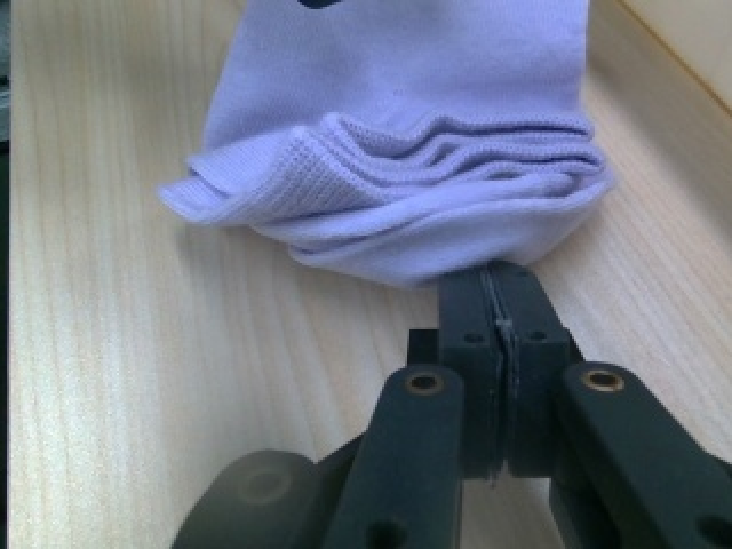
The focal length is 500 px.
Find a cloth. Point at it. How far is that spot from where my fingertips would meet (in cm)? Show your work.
Where the fingertips would meet: pixel (477, 303), depth ≈ 11.2 cm
Cloth: pixel (401, 154), depth ≈ 9.8 cm
Forward = object depth − fingertip depth = 9.8 − 11.2 = -1.4 cm
Right of the fingertips ≈ -1.6 cm
Down from the fingertips ≈ -3.0 cm
Distance = √(forward² + right² + down²) = √((-1.4)² + (-1.6)² + (-3.0)²) = 3.7 cm
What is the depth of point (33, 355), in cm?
11.7
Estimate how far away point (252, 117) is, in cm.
10.6
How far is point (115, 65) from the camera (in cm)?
16.5
